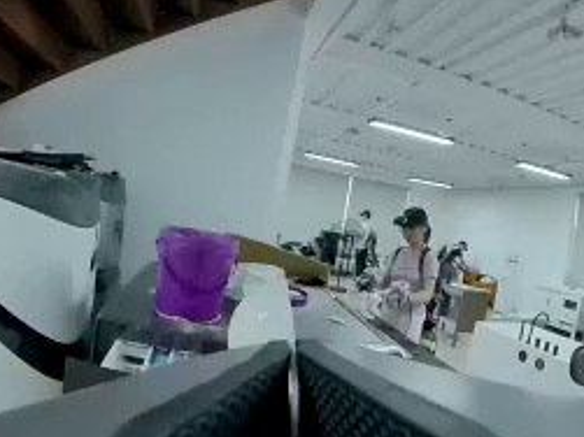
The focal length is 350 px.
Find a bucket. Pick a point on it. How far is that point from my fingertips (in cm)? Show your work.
Where the fingertips would meet: pixel (307, 331), depth ≈ 11.0 cm
Bucket: pixel (196, 259), depth ≈ 62.8 cm
Forward = object depth − fingertip depth = 62.8 − 11.0 = 51.8 cm
Right of the fingertips ≈ -16.9 cm
Down from the fingertips ≈ 11.2 cm
Distance = √(forward² + right² + down²) = √(51.8² + (-16.9)² + 11.2²) = 55.6 cm
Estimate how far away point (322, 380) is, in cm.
9.3
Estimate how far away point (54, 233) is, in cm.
68.5
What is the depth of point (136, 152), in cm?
189.5
